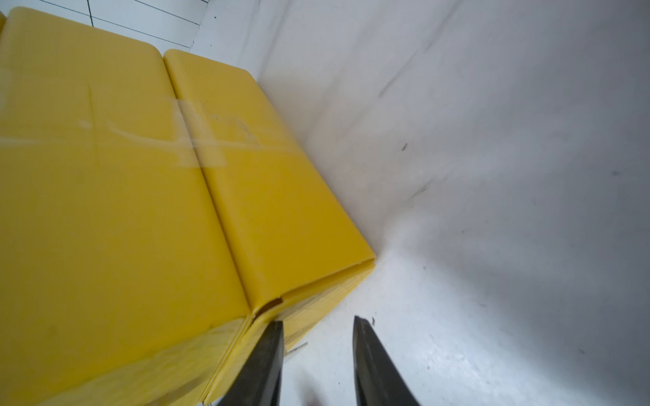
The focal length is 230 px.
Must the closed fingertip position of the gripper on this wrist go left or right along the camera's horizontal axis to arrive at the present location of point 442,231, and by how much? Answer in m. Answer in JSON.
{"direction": "right", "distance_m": 0.056}

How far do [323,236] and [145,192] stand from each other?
0.250ft

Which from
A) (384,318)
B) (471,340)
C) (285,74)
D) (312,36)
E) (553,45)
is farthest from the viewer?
(285,74)

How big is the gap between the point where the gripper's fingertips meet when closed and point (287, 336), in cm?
4.9

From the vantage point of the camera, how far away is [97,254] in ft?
0.229

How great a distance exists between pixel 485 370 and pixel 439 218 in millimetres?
60

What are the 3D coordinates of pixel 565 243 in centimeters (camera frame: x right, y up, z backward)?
(8.0, -1.2, -7.4)

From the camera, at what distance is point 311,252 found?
101 millimetres

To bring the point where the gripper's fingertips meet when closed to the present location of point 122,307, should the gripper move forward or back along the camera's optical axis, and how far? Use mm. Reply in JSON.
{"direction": "back", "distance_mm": 31}

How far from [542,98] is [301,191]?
0.101m

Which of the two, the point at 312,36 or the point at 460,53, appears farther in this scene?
the point at 312,36

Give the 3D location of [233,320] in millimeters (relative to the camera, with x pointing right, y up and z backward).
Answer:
(-28, -36, -75)

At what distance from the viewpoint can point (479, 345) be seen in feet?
0.310

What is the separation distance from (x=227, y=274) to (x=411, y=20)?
130mm

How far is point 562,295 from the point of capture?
0.075 m

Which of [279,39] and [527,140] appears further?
[279,39]

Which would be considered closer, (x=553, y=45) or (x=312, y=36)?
(x=553, y=45)

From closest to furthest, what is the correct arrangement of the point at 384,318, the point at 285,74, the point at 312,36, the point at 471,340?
the point at 471,340
the point at 384,318
the point at 312,36
the point at 285,74

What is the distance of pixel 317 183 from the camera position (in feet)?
0.456

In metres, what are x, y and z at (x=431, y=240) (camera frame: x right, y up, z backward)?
(0.053, -0.016, -0.107)

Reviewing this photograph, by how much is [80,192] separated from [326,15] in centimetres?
15.5

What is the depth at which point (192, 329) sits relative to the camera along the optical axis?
0.225 feet

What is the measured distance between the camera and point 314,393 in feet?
0.625

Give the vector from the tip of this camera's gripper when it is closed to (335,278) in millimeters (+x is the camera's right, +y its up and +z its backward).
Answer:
(7, 19, -6)

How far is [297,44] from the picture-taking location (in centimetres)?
17.1

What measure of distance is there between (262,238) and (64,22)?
172 mm

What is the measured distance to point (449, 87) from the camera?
96 millimetres
